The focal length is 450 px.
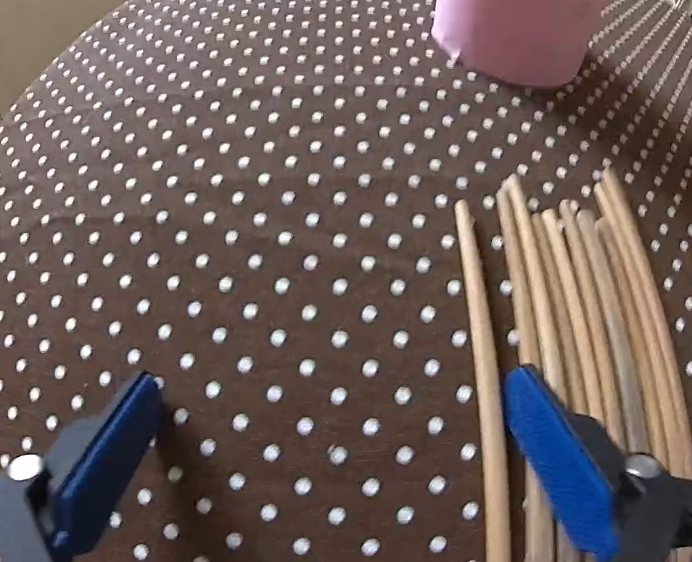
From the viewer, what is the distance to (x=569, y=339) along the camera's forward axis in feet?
0.405

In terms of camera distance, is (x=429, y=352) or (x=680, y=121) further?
(x=680, y=121)

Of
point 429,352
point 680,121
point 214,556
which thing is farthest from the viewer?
point 680,121

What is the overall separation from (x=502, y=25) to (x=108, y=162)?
0.176m

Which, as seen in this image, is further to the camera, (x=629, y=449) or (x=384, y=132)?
(x=384, y=132)

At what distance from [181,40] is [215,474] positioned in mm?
206

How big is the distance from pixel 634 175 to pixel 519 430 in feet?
0.418

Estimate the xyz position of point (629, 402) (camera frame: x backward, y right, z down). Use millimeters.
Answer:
(-113, 87, 38)

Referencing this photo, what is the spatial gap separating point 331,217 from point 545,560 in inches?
4.92

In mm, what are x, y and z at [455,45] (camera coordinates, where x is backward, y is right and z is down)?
(-186, 53, -111)

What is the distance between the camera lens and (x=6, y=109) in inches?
25.90

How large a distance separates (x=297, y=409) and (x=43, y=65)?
0.911m

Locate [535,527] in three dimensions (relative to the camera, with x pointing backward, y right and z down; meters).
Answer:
(-0.100, 0.051, 0.067)

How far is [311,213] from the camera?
0.148 meters

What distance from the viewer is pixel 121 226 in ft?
0.472

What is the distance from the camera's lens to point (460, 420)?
0.117 meters

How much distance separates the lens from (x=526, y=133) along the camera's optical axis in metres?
0.168

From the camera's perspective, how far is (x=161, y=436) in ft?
0.369

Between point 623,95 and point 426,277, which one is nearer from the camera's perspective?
point 426,277

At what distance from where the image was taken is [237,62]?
0.614ft

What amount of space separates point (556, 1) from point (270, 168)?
13.7 cm

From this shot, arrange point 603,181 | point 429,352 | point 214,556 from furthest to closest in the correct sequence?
1. point 603,181
2. point 429,352
3. point 214,556

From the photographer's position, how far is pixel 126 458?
89 mm
